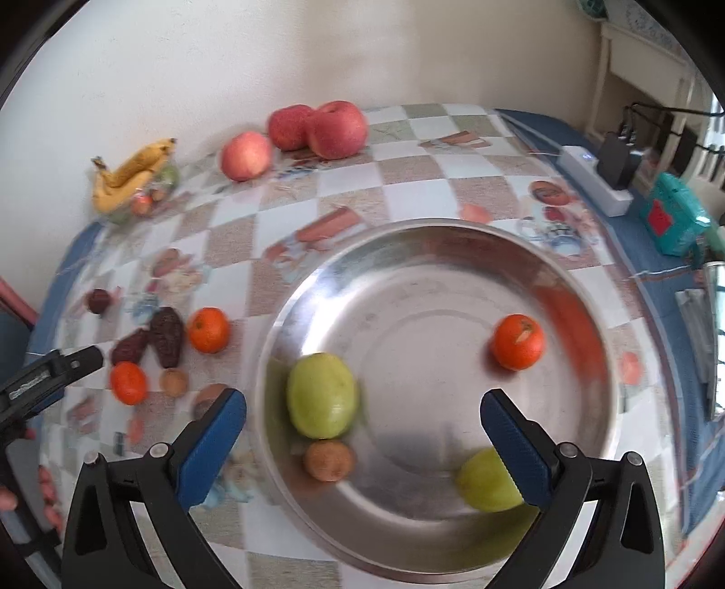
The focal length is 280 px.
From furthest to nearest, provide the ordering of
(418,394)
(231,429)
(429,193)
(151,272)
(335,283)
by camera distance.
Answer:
(151,272), (429,193), (335,283), (418,394), (231,429)

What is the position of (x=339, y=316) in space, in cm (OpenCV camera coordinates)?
(-1.6, 0.4, 19.9)

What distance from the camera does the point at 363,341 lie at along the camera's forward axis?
0.628 feet

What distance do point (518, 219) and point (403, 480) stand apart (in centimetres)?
23.5

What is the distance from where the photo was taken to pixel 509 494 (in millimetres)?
102

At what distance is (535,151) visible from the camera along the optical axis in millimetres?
286

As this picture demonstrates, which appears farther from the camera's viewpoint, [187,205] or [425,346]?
[187,205]

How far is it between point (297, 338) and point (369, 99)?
42.1cm

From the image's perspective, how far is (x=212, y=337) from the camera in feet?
0.615

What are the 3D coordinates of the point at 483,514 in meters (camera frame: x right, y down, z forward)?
(0.073, 0.121, 0.121)

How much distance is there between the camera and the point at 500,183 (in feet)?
0.784

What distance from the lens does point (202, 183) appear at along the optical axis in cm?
35.7

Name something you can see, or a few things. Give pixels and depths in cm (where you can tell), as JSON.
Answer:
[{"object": "teal box", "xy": [674, 221]}, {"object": "green fruit", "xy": [322, 393], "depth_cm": 14.2}, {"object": "small brown fruit", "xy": [329, 460], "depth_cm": 13.6}, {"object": "steel bowl", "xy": [407, 230], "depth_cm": 19.4}, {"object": "power strip", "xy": [593, 181]}]

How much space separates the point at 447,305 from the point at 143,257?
37.5cm

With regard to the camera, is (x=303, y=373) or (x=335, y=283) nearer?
(x=303, y=373)

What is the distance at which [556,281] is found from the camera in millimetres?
161

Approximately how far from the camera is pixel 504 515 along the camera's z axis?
11.5cm

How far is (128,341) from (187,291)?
83 millimetres
